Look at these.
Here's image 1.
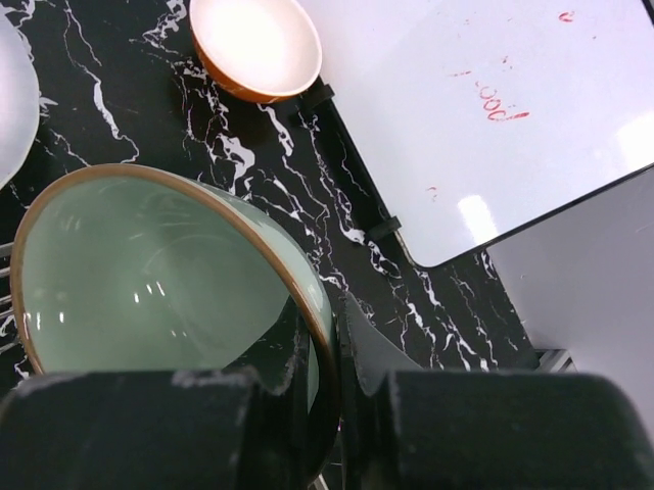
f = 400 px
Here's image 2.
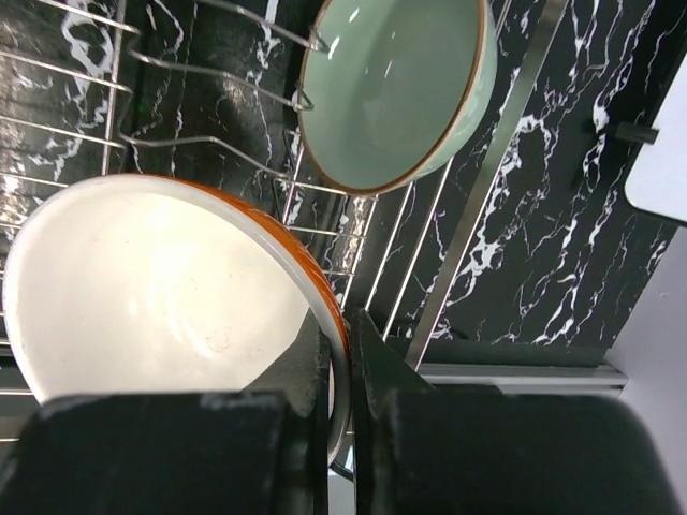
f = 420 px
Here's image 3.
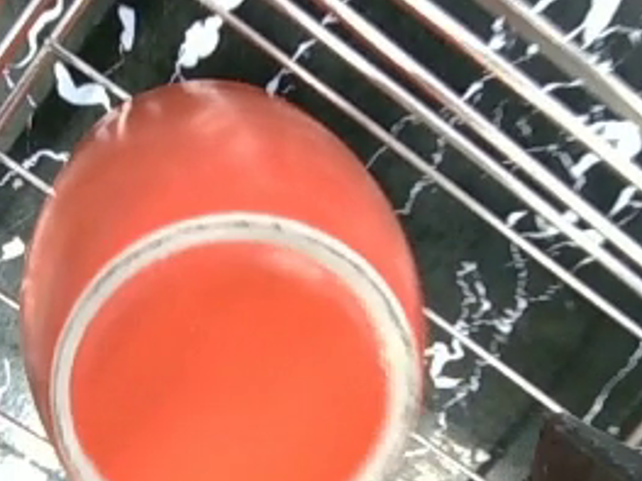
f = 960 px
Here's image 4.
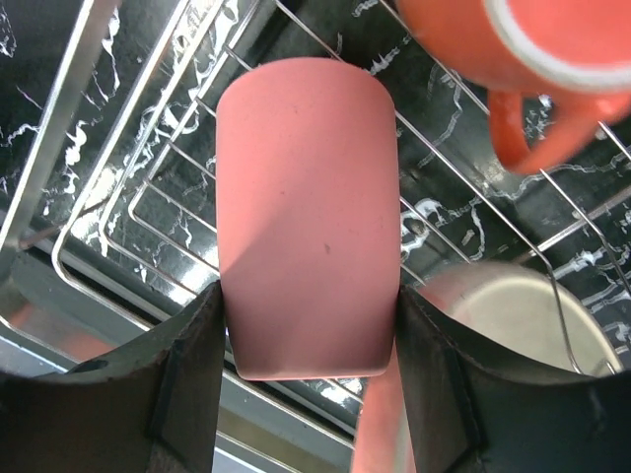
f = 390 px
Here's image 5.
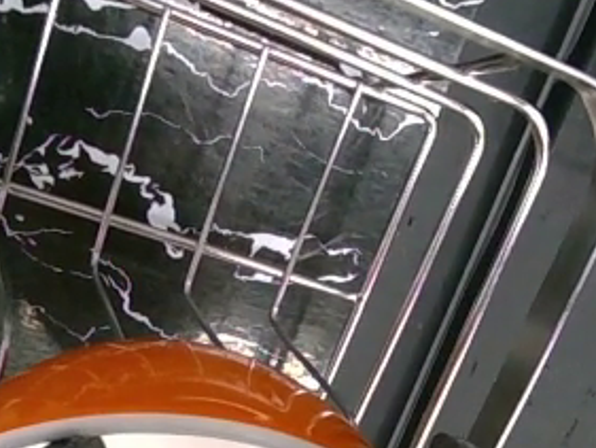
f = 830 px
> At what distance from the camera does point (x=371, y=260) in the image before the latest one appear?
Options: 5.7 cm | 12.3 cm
12.3 cm
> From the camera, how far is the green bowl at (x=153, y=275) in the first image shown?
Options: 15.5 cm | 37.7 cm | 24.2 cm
15.5 cm
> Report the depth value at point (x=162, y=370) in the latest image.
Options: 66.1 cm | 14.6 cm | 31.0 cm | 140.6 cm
14.6 cm
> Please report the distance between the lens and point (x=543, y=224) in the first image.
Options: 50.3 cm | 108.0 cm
50.3 cm
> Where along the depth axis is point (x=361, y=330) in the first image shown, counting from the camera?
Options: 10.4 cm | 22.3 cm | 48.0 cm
10.4 cm
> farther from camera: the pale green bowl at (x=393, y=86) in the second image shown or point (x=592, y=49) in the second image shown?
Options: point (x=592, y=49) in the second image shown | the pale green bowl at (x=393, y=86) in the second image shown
point (x=592, y=49) in the second image shown
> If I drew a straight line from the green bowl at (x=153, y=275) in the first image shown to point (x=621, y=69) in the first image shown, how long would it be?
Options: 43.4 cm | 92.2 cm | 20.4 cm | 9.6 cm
43.4 cm
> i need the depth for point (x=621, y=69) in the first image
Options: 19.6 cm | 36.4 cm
36.4 cm
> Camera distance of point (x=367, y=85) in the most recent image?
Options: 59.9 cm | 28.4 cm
28.4 cm
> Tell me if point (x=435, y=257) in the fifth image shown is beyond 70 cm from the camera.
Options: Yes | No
No
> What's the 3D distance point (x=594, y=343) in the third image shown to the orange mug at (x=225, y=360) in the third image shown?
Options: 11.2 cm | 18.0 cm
18.0 cm
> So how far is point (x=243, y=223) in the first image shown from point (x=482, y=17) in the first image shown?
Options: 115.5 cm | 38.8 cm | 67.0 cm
38.8 cm
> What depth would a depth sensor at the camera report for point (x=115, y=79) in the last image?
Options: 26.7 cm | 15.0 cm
26.7 cm
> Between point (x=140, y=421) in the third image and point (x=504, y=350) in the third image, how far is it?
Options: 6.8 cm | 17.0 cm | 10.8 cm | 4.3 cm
17.0 cm
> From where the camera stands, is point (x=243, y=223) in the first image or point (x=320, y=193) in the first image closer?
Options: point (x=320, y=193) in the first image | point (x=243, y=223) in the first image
point (x=243, y=223) in the first image
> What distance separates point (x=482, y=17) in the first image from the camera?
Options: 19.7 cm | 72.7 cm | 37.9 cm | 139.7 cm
37.9 cm
